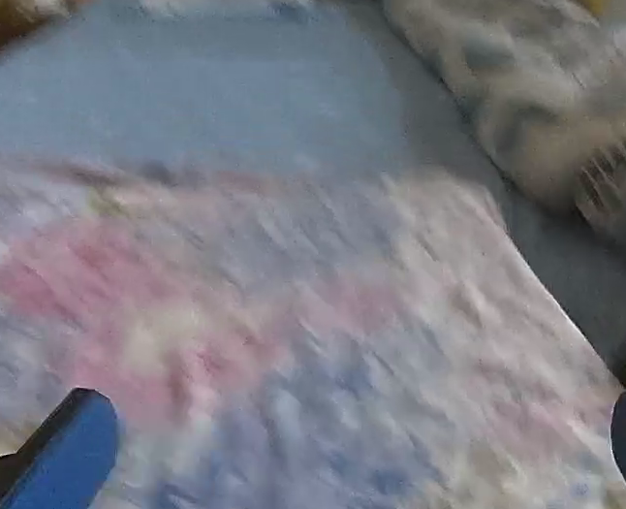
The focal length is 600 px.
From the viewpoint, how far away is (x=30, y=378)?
349mm

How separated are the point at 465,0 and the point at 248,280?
5.407 feet

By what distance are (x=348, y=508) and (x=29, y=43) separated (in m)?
1.613

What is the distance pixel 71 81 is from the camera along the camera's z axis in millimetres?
1192

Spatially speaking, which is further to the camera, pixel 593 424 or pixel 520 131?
pixel 520 131

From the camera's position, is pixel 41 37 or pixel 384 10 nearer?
pixel 41 37

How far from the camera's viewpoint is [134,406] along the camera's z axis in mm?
336

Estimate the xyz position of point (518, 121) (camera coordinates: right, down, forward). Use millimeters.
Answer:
(296, -190, 813)

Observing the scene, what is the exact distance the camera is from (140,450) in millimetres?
307

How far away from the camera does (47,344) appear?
0.379 m

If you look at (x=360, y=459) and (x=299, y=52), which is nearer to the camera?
(x=360, y=459)

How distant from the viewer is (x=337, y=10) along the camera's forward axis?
201.4 cm

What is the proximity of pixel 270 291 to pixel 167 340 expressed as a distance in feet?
0.296

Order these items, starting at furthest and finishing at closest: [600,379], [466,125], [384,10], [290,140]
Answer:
[384,10], [466,125], [290,140], [600,379]

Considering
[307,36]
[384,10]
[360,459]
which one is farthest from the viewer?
[384,10]

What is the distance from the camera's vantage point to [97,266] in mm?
464

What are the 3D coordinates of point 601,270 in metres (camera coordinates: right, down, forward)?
(0.309, 0.020, 0.592)

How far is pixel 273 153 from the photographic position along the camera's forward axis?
0.877 metres

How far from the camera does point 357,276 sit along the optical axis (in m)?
0.460

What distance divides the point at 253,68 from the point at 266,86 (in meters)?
0.151

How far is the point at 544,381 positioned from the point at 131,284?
0.994ft

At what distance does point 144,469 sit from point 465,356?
0.695ft

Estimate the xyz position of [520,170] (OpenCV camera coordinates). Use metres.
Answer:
(0.274, -0.110, 0.752)
